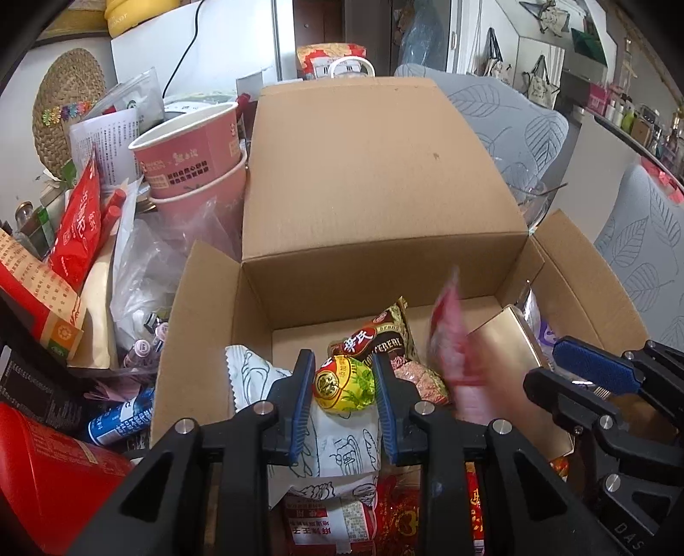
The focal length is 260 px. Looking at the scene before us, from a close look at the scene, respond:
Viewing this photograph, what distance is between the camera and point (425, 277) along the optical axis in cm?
20.0

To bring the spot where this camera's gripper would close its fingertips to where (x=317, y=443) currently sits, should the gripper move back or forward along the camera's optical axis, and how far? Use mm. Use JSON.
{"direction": "back", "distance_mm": 34}

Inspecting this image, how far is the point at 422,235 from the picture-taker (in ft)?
0.56

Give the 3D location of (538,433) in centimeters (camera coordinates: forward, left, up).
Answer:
(9.8, -11.0, -8.0)

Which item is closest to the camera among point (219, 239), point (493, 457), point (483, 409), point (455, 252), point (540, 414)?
point (493, 457)

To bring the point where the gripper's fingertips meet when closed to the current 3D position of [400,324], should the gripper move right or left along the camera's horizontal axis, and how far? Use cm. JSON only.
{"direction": "right", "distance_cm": 4.0}

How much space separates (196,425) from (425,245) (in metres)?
0.17

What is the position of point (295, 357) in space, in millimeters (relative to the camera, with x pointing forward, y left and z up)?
(208, 37, -56)

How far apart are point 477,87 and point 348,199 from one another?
49.4 cm

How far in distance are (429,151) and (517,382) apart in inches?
7.55

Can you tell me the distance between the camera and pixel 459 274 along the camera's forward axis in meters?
0.20

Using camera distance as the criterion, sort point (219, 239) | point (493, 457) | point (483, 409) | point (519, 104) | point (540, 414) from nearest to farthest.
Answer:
point (493, 457)
point (540, 414)
point (483, 409)
point (219, 239)
point (519, 104)

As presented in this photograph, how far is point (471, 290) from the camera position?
0.735 feet

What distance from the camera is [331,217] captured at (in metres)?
0.17

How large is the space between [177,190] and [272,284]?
94 millimetres

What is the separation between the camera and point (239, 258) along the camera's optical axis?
0.555 ft

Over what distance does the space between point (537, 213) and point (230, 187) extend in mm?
291

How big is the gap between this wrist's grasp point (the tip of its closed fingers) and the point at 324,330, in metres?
0.09

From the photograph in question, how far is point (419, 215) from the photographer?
17.6 centimetres

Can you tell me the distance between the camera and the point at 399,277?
0.19 meters

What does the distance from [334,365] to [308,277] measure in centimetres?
8.4

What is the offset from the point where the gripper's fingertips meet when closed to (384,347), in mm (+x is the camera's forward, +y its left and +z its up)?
(27, -27, -1)

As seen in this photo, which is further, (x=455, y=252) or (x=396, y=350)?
(x=455, y=252)

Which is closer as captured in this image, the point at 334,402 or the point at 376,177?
the point at 334,402

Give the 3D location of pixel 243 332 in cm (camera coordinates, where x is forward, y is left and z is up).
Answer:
(14.7, 5.7, -2.5)

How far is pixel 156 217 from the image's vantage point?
139 mm

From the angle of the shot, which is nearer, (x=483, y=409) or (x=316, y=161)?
(x=483, y=409)
